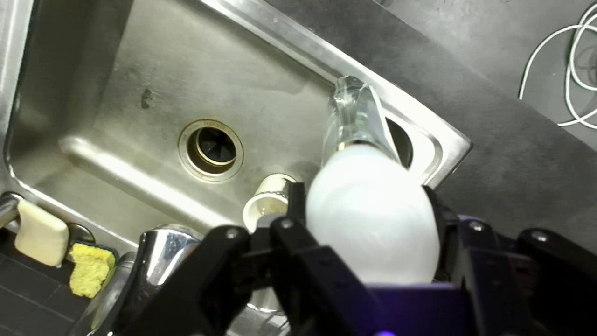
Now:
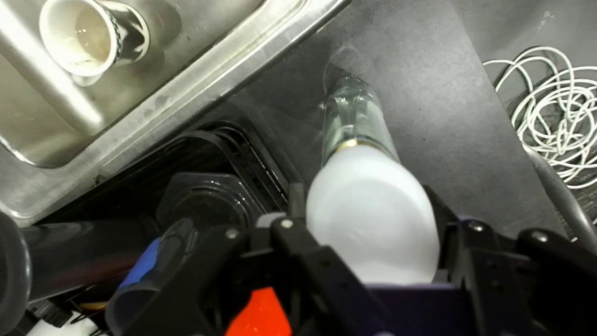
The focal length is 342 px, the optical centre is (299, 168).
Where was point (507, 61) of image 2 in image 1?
[573, 27]
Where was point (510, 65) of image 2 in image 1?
[577, 29]
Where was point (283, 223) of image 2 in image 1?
on the gripper
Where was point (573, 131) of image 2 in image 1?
out of view
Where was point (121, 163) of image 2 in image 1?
hidden
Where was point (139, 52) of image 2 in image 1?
hidden
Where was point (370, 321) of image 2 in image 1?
on the gripper
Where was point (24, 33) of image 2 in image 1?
[218, 218]
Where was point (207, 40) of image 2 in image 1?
hidden
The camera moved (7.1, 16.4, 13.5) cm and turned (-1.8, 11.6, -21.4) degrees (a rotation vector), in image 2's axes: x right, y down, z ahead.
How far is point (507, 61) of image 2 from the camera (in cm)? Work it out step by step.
Match in image 1: (573, 27)
Lens distortion: small
Corrected for the turn = (573, 27) rotated by (1.8, -11.6, 21.4) degrees = (505, 119)
Parallax in y = 119 - 61 = 58 px
Pixels from centre = 119 - 168 = -49 px
Depth = (focal length × move down - pixels from centre × move ahead) / parallax = (342 × 16.4 - (-49) × 13.5) / 58 = (5608.8 - (-661.5)) / 58 = 6270.3 / 58 = 108.1 cm
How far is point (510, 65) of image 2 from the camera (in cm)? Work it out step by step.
Match in image 1: (577, 29)
Lens distortion: small
Corrected for the turn = (577, 29) rotated by (1.8, -11.6, 21.4) degrees = (507, 122)
Parallax in y = 122 - 65 = 57 px
Pixels from centre = 122 - 168 = -46 px
Depth = (focal length × move down - pixels from centre × move ahead) / parallax = (342 × 16.4 - (-46) × 13.5) / 57 = (5608.8 - (-621)) / 57 = 6229.8 / 57 = 109.3 cm
